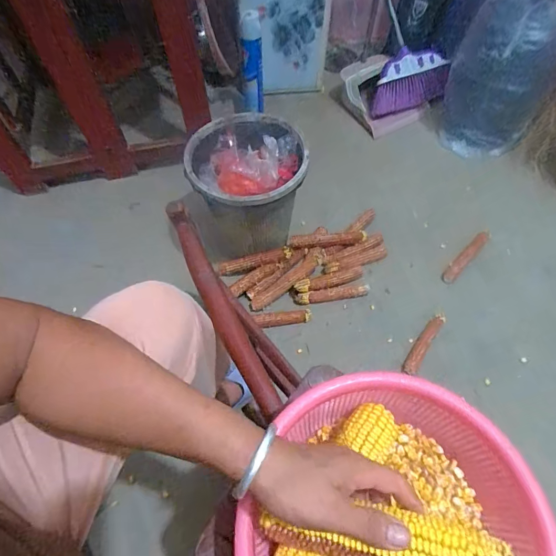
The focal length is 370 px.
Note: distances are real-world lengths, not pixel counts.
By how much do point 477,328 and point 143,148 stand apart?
106.1 cm

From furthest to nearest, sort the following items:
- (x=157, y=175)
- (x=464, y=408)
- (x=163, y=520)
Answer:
(x=157, y=175) → (x=163, y=520) → (x=464, y=408)

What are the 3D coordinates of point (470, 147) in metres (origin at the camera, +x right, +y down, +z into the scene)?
(0.632, -0.430, 1.243)

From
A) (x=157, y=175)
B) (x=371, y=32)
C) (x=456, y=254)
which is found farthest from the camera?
(x=371, y=32)

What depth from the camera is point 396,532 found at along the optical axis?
277mm

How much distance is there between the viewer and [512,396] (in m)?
0.85

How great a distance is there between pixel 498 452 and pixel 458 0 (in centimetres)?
151.8

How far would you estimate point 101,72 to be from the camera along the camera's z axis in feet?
3.38

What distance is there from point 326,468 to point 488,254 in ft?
3.07

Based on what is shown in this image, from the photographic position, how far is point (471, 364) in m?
0.89

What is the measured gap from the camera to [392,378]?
0.40 meters

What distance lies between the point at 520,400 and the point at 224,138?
2.851ft

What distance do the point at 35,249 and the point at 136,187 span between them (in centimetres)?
41.8

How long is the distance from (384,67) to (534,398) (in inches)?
44.41

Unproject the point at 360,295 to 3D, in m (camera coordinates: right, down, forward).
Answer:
(0.212, 0.045, 0.970)

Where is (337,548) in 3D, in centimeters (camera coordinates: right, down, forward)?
(4.6, 21.1, 29.6)

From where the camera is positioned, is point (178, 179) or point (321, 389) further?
point (178, 179)

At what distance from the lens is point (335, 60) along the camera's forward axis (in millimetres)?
1650

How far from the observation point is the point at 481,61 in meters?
1.07

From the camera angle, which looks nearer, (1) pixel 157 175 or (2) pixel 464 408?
(2) pixel 464 408

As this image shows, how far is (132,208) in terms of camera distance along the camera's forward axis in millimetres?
1215

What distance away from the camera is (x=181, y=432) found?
29.1cm
